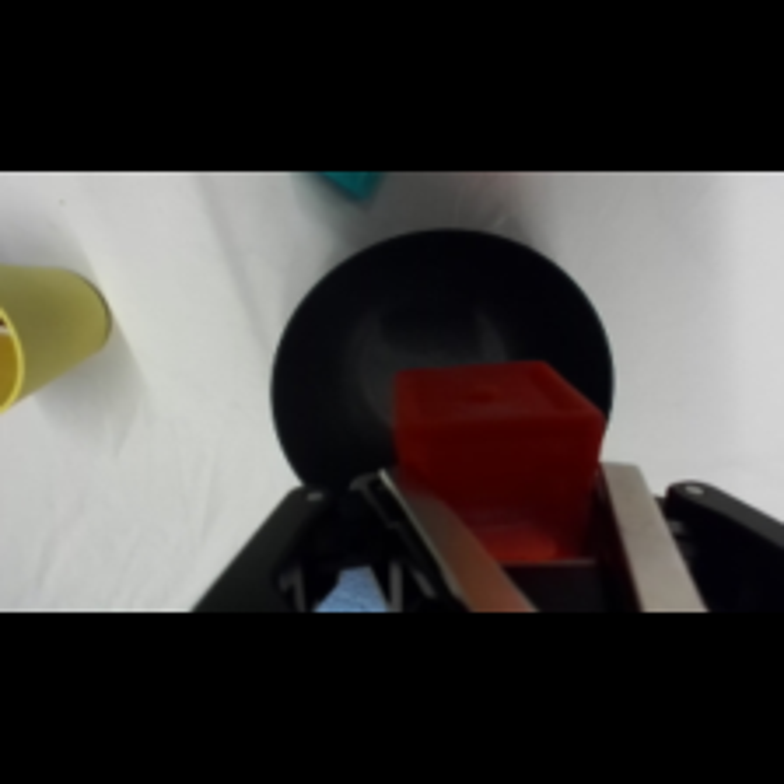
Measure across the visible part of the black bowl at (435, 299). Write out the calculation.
Physical size ≈ 15.9 cm
Opposite edges: (273, 390), (590, 301)
Apparent size = √((590 − 273)² + (390 − 301)²) = 329 px
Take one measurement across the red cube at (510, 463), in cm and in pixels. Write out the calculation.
Physical size ≈ 4.9 cm
Opposite edges: (400, 463), (596, 463)
Apparent size = 596 − 400 = 196 px
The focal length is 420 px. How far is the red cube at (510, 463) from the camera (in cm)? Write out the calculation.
Distance = focal length × physical size ÷ apparent size = 420 × 4.9 ÷ 196 = 10.5 cm
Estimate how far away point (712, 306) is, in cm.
25.2
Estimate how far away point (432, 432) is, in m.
0.10
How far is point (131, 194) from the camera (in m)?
0.24
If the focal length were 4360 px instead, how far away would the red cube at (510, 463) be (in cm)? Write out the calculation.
Distance = focal length × physical size ÷ apparent size = 4360 × 4.9 ÷ 196 = 109.0 cm
